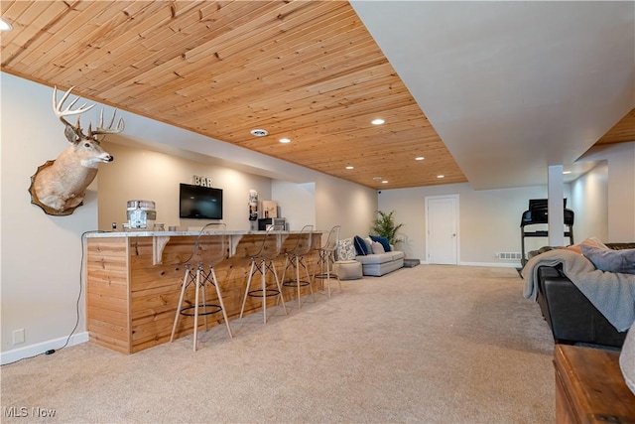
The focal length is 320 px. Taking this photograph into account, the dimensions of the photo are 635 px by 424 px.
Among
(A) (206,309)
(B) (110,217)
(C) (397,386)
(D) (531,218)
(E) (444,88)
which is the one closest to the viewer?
(C) (397,386)

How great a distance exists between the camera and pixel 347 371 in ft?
7.27

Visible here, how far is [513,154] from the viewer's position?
15.2 feet

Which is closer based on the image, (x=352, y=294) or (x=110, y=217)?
(x=110, y=217)

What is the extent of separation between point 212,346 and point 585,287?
9.49 ft

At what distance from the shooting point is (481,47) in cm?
194

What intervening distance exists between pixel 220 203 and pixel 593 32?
491 cm

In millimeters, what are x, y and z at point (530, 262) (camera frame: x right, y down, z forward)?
(1891, 450, 2869)

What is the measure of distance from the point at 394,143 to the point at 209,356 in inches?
141

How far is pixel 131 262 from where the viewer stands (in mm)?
2691

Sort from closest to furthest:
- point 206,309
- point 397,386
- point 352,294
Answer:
point 397,386, point 206,309, point 352,294

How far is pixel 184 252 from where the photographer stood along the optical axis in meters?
3.12

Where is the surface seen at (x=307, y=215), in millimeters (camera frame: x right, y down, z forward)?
(-212, 81, 6582)

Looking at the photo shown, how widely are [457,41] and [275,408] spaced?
7.63 ft

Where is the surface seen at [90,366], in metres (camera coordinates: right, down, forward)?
(-1.67, 1.14, 2.38)

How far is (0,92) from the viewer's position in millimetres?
2545

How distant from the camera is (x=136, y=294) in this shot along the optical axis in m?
2.72

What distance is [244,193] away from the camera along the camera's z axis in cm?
608

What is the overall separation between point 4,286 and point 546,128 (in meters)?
5.19

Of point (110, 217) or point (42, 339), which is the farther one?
point (110, 217)

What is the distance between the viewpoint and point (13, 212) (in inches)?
101

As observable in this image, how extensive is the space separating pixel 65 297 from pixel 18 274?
416mm

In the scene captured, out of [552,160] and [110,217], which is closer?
[110,217]
